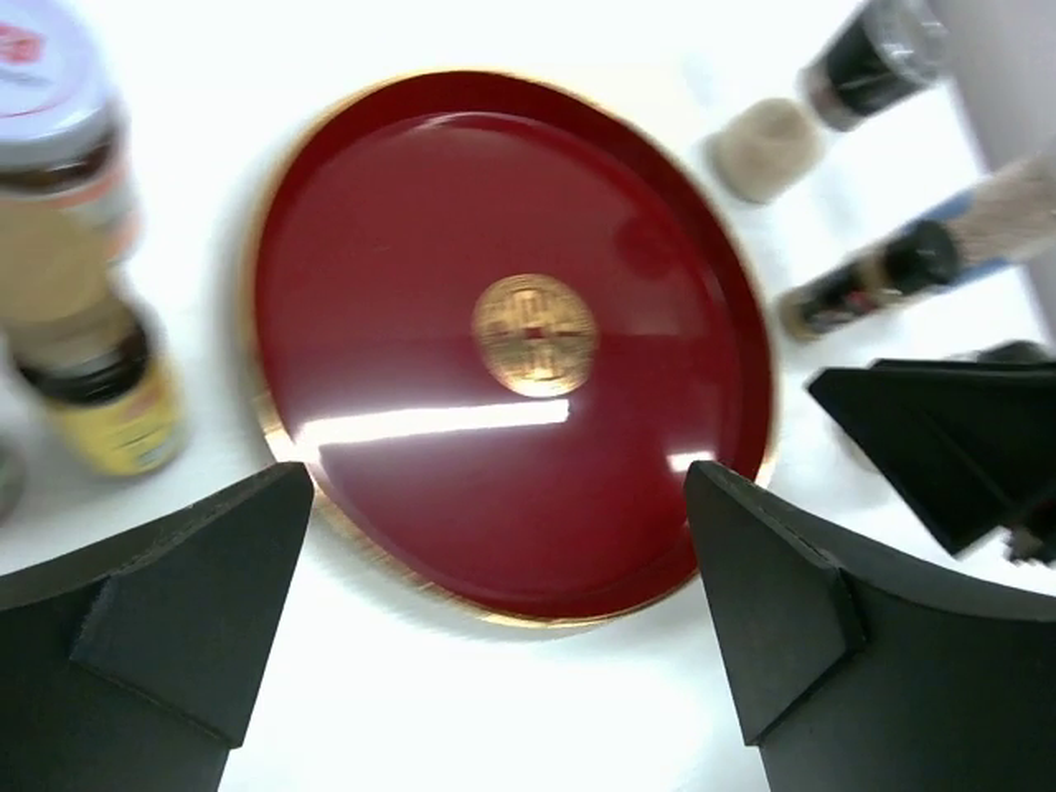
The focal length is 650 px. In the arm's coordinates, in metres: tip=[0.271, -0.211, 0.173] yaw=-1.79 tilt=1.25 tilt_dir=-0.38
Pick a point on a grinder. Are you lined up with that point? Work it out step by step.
Grinder: at (867, 58)
Spot straight below the gripper: (364, 544)
Gap right in the image ≈ 0.233 m
Gap up in the image ≈ 0.261 m
Image right, in the arm's axes = (cos(yaw), sin(yaw)) = (cos(-1.79), sin(-1.79)) = (-0.217, -0.976)
Image up, in the arm's axes = (-sin(yaw), cos(yaw)) = (0.976, -0.217)
Move = gap right · image right + gap up · image up = 0.233 · (-0.217, -0.976) + 0.261 · (0.976, -0.217) = (0.204, -0.284) m
Goal = tip + move = (0.271, -0.211) + (0.204, -0.284) = (0.475, -0.495) m
Distance to move = √(0.204² + (-0.284)²) = 0.350 m
Lined up (within 0.02 m)? 0.350 ≥ 0.02, so no
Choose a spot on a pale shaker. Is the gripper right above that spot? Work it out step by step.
Pale shaker: at (768, 149)
Spot straight below the gripper: (364, 544)
Gap right in the image ≈ 0.239 m
Gap up in the image ≈ 0.262 m
Image right, in the arm's axes = (cos(yaw), sin(yaw)) = (cos(-1.79), sin(-1.79)) = (-0.217, -0.976)
Image up, in the arm's axes = (-sin(yaw), cos(yaw)) = (0.976, -0.217)
Move = gap right · image right + gap up · image up = 0.239 · (-0.217, -0.976) + 0.262 · (0.976, -0.217) = (0.204, -0.290) m
Goal = tip + move = (0.271, -0.211) + (0.204, -0.290) = (0.475, -0.501) m
Distance to move = √(0.204² + (-0.290)²) = 0.355 m
Lined up (within 0.02 m)? 0.355 ≥ 0.02, so no
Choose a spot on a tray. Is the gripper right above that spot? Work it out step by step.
Tray: at (413, 215)
Spot straight below the gripper: (364, 544)
Gap right in the image ≈ 0.015 m
Gap up in the image ≈ 0.173 m
Image right, in the arm's axes = (cos(yaw), sin(yaw)) = (cos(-1.79), sin(-1.79)) = (-0.217, -0.976)
Image up, in the arm's axes = (-sin(yaw), cos(yaw)) = (0.976, -0.217)
Move = gap right · image right + gap up · image up = 0.015 · (-0.217, -0.976) + 0.173 · (0.976, -0.217) = (0.166, -0.052) m
Goal = tip + move = (0.271, -0.211) + (0.166, -0.052) = (0.437, -0.263) m
Distance to move = √(0.166² + (-0.052)²) = 0.174 m
Lined up (within 0.02 m)? 0.174 ≥ 0.02, so no
